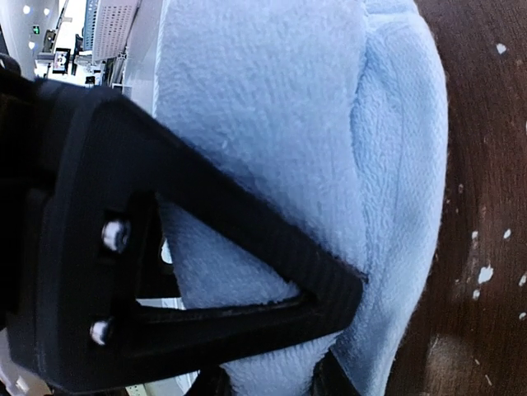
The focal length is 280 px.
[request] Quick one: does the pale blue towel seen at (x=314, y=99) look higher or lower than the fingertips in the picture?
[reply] In the picture, the pale blue towel seen at (x=314, y=99) appears higher than the fingertips.
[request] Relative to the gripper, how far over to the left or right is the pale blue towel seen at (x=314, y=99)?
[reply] 0.9 centimeters right to line up with the pale blue towel.
